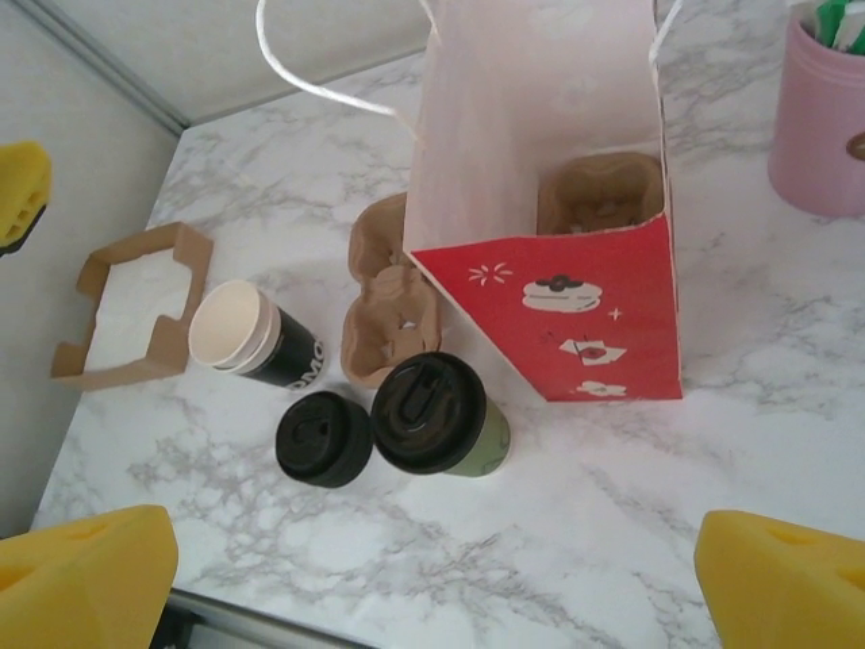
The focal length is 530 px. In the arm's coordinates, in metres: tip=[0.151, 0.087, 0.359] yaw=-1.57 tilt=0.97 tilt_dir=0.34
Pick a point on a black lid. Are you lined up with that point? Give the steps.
Black lid: at (427, 415)
Going straight down, the gripper lands at: (648, 579)
Offset right in the image ~ -0.113 m
Offset up in the image ~ 0.099 m
Image right, in the arm's axes = (cos(yaw), sin(yaw)) = (cos(-1.57), sin(-1.57)) = (0.001, -1.000)
Image up, in the arm's axes = (-sin(yaw), cos(yaw)) = (1.000, 0.001)
Move = offset right * image right + offset up * image up = -0.113 * (0.001, -1.000) + 0.099 * (1.000, 0.001) = (0.099, 0.113) m
New position = tip + move = (0.151, 0.087) + (0.099, 0.113) = (0.250, 0.200) m
Distance to move = sqrt(0.099**2 + 0.113**2) = 0.150 m
Lined up (within 0.02 m)? 0.150 >= 0.02, so no
